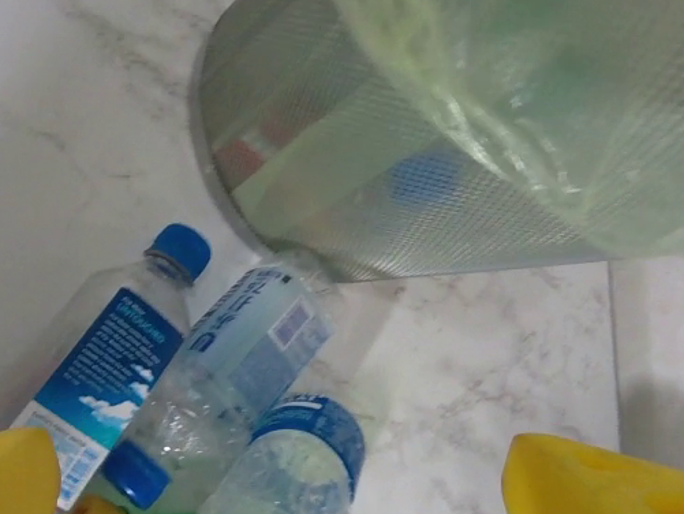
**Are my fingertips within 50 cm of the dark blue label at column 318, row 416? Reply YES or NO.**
YES.

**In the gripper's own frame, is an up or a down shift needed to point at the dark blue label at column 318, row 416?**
Down.

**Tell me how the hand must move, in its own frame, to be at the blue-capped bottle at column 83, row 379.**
Left by 8.4 cm / down by 7.1 cm / forward by 10.8 cm.

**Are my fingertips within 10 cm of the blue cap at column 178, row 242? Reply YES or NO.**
NO.

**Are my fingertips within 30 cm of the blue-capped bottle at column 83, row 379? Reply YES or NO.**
YES.

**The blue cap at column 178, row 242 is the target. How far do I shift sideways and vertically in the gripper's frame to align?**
Left by 5.5 cm / down by 4.2 cm.

